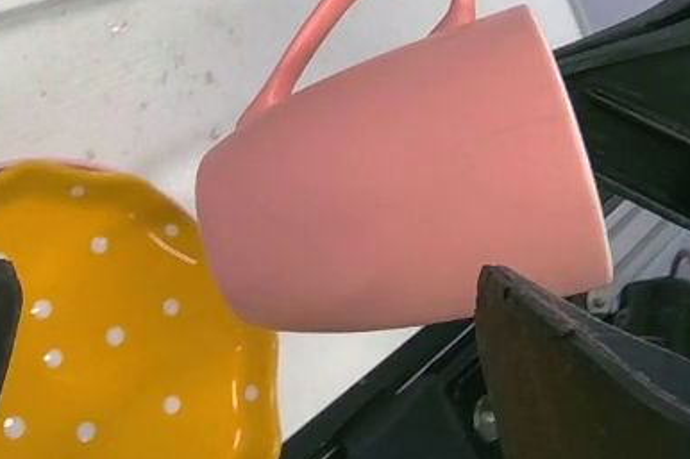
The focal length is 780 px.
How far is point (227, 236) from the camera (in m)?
0.216
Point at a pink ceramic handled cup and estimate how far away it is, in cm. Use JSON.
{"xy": [399, 175], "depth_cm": 19.2}
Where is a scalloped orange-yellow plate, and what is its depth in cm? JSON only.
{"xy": [134, 434], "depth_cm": 33.8}
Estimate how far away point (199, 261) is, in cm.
37.1
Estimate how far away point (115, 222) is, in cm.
35.6
